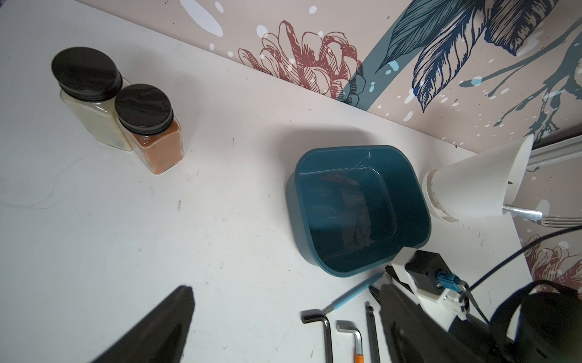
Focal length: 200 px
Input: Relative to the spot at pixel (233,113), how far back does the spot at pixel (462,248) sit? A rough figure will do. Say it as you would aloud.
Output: Five inches
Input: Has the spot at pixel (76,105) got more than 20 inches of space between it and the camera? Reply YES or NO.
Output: NO
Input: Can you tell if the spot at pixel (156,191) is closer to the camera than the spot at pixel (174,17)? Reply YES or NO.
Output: YES
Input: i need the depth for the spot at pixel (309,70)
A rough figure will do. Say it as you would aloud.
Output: Fifteen inches
